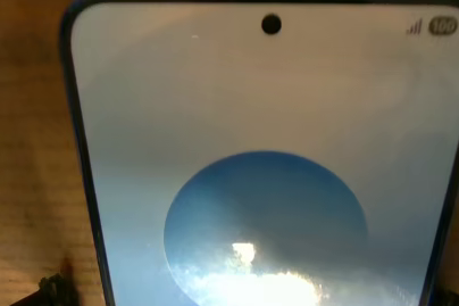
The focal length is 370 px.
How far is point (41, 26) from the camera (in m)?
0.071
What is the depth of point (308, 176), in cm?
7.4
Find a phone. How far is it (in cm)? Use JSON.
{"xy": [274, 106], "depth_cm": 6.9}
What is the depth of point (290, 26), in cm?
6.4
